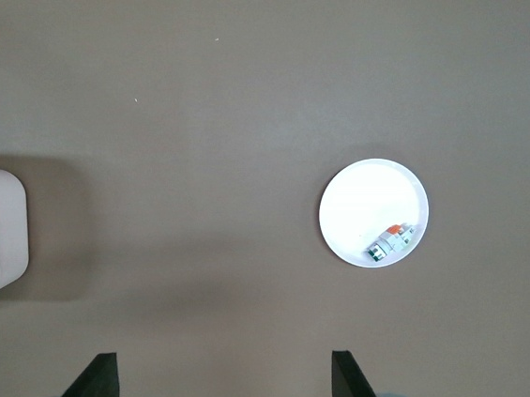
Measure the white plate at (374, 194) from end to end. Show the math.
Actual size ≈ 18.3 cm
Opposite edges: (373, 159), (373, 267)
Apparent size = 267 − 159 = 108 px
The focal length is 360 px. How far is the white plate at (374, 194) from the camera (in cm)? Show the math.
Depth = focal length × actual size ÷ apparent size = 360 × 18.3 ÷ 108 = 61.0 cm
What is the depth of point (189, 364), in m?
0.670
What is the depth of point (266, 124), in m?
0.611
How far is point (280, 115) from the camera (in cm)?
60.9
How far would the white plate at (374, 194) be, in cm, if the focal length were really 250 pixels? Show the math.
Depth = focal length × actual size ÷ apparent size = 250 × 18.3 ÷ 108 = 42.4 cm
